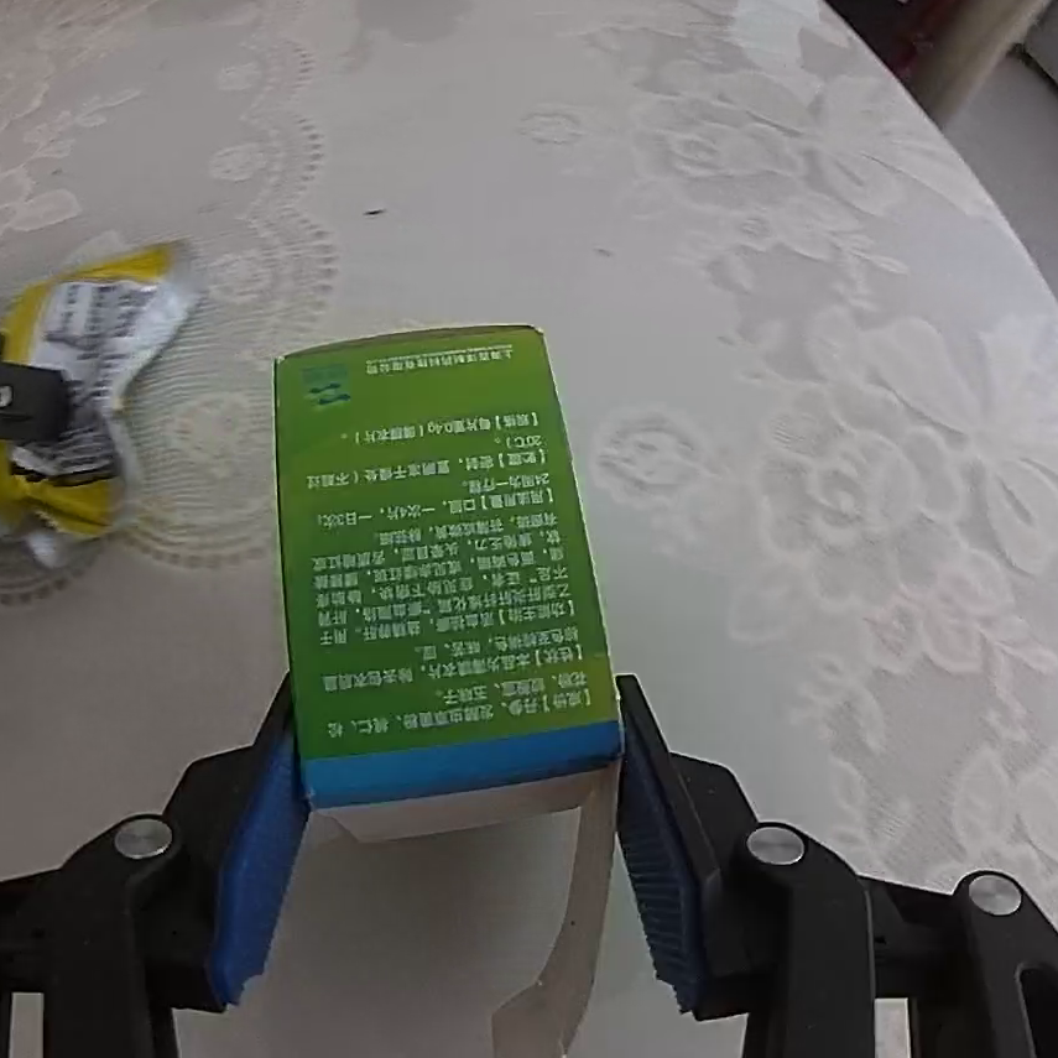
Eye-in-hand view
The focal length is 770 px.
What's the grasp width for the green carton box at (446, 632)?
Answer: around 45 millimetres
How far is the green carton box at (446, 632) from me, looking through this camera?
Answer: around 107 millimetres
